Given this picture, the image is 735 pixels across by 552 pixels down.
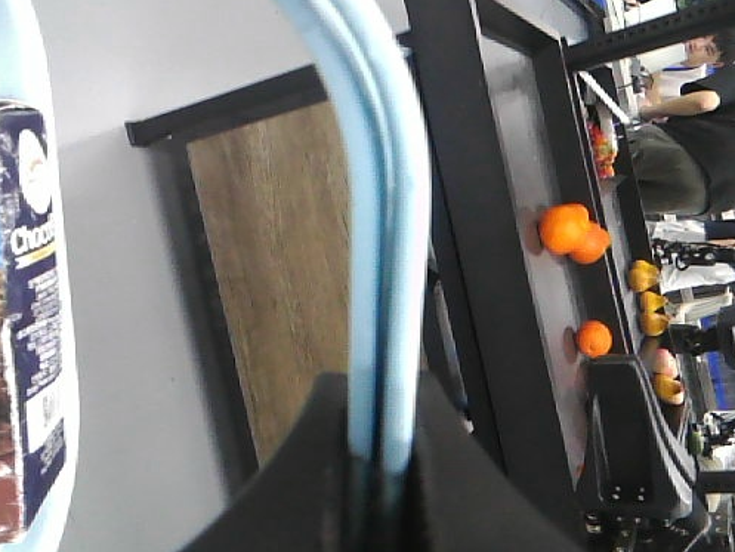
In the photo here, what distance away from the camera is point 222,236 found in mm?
1375

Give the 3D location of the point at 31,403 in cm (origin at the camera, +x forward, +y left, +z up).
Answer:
(21.4, 9.6, -3.6)

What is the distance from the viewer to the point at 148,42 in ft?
4.877

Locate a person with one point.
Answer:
(707, 123)

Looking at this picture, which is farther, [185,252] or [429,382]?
[185,252]

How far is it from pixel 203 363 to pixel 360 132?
140.3 cm

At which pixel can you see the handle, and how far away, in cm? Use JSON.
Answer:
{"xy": [373, 181], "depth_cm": 8.6}

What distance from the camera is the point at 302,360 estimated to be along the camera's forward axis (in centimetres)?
131.0

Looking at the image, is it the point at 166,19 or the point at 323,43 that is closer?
the point at 323,43

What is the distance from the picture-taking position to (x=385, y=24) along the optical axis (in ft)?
0.316

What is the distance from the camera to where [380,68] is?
0.318ft

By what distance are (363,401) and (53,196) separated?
0.579ft

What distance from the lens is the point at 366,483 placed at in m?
0.074

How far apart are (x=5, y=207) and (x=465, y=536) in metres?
0.170

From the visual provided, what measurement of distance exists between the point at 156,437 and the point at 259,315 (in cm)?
27.6

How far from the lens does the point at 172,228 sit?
141.5 centimetres

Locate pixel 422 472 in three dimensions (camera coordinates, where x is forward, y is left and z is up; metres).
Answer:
(0.076, -0.006, -0.020)

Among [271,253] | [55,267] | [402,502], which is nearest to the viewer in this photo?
[402,502]

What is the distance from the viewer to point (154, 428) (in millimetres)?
1321
